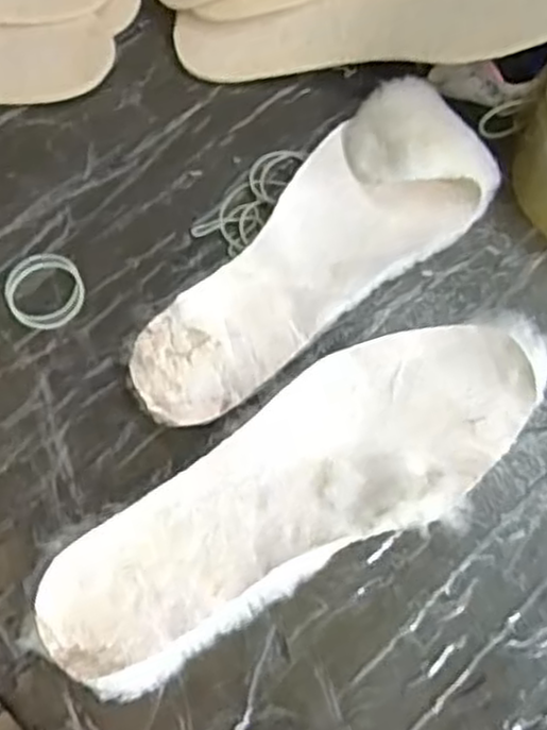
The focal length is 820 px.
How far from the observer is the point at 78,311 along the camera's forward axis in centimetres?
46.8

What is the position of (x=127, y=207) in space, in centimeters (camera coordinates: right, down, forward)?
(-8.7, -9.5, 49.1)

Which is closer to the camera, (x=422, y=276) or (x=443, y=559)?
(x=443, y=559)

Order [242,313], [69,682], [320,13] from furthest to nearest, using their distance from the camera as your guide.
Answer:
[320,13]
[242,313]
[69,682]

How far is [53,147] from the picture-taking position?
502mm

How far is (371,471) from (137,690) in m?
0.150

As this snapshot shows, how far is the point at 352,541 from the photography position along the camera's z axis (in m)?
0.409

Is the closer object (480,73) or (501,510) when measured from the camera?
(501,510)

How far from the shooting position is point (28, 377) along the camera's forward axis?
0.452 m

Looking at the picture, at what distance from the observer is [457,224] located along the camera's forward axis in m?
0.470

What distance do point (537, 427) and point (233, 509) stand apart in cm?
17.2

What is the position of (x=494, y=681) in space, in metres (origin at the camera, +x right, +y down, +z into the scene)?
(0.108, 0.154, 0.407)

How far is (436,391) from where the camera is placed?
0.437 m

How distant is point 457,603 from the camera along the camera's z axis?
420 mm

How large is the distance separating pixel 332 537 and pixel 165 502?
0.085 m

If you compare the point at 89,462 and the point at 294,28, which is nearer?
the point at 89,462

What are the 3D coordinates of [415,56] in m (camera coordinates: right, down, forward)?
(0.086, -0.186, 0.481)

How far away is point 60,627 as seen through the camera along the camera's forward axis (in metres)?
0.396

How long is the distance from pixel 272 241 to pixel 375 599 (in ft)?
0.657

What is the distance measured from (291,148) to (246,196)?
1.72 inches

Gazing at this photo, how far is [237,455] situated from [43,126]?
0.246m

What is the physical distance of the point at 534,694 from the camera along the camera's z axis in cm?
40.4

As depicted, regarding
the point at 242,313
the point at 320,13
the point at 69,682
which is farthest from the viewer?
the point at 320,13
